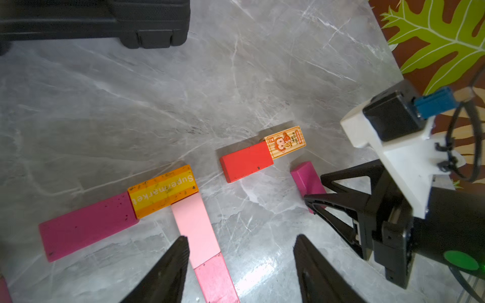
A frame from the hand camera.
Prompt: Left or right of the claw is the wooden monkey block located at [286, 141]?
Response: I'd say right.

Prompt: Looking at the fingertips, which is closer: the red block located at [246, 161] or the magenta block located at [86, 227]?
Response: Go with the red block.

Prompt: In this image, how far are the gripper's fingertips from the orange-yellow block located at [164, 190]? Roughly is fine.
Response: Estimated at 101 millimeters.

Prompt: How far to go forward till I'm level with the wooden monkey block located at [286, 141]? Roughly is fine.
Response: 142 millimeters from the fingertips.

